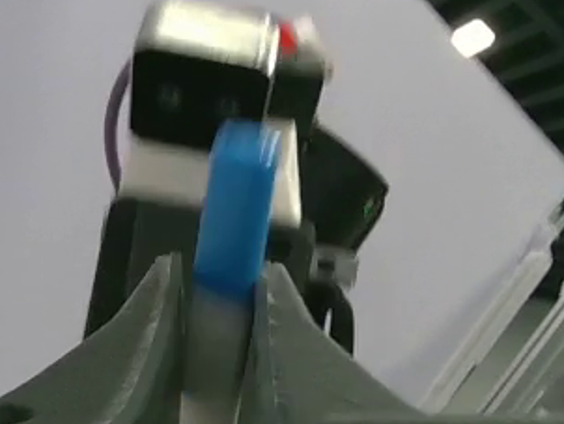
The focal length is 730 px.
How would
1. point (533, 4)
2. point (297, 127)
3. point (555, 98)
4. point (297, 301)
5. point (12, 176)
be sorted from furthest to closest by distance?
point (555, 98)
point (533, 4)
point (12, 176)
point (297, 127)
point (297, 301)

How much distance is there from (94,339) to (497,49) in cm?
319.8

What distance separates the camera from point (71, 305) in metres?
0.767

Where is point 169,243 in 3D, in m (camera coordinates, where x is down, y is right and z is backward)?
(0.009, -0.032, -0.206)

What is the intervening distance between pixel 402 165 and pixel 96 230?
353mm

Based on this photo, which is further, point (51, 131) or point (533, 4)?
point (533, 4)

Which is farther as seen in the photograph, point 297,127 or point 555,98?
point 555,98

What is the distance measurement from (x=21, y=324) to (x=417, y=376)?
46.0 centimetres

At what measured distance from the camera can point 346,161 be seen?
0.304 m

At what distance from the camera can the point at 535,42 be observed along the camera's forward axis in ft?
9.531

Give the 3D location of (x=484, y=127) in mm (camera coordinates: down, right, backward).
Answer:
(-100, 240, -874)

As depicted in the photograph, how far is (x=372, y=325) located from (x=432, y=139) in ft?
0.750

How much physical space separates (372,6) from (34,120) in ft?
1.281

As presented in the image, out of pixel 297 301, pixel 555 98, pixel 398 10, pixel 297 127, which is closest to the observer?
pixel 297 301

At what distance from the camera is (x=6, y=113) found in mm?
740

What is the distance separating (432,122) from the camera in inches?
33.63

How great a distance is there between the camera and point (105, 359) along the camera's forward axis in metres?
0.094

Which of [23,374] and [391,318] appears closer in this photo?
[23,374]

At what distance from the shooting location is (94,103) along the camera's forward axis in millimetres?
759

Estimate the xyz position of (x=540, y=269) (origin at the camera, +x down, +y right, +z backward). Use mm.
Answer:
(70, 316, -908)

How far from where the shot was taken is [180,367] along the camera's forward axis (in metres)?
0.119

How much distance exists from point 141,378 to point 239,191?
4.8 cm

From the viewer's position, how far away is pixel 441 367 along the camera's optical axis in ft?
2.940
